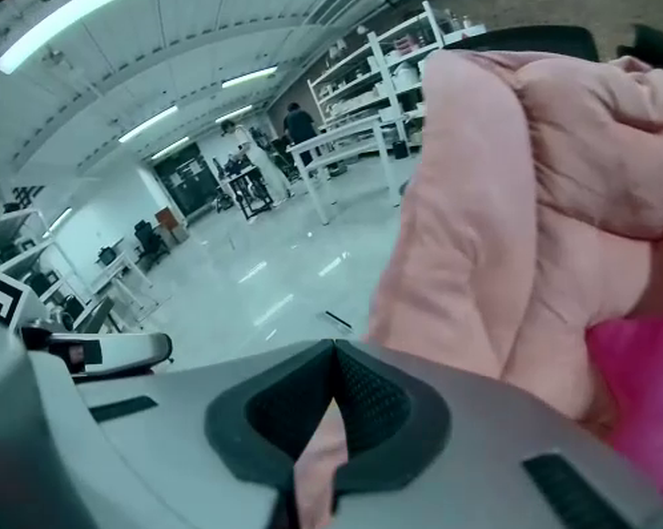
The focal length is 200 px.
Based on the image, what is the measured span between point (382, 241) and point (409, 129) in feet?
7.962

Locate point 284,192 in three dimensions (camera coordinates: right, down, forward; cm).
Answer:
(-79.8, -120.3, 317.0)

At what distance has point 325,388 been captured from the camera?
0.101 metres

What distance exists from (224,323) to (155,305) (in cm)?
173.4

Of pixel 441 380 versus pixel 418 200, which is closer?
pixel 441 380

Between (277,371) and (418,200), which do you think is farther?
(418,200)

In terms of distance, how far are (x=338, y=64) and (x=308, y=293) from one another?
3.656 metres

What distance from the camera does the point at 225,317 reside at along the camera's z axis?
1416 mm

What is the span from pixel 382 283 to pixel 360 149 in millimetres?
1614

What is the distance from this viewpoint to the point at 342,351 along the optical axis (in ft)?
0.324

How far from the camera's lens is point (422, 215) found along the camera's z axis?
0.176 meters

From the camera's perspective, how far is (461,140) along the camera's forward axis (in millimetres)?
159

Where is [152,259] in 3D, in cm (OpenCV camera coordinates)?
(-439.4, -2.1, 401.8)

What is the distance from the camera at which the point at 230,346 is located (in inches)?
45.77

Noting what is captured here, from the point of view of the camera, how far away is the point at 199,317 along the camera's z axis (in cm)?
155.5

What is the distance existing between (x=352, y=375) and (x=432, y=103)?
28.3cm

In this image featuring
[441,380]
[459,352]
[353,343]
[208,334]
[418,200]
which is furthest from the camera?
[208,334]

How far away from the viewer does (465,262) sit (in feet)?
0.539

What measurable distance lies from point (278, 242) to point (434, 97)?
6.551ft

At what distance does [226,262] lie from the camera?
7.167ft

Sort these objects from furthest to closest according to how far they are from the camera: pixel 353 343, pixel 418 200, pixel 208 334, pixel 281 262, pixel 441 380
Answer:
pixel 281 262 > pixel 208 334 > pixel 418 200 > pixel 353 343 > pixel 441 380

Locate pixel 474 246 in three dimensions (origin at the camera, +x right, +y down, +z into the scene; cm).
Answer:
(13.2, -1.4, 16.1)
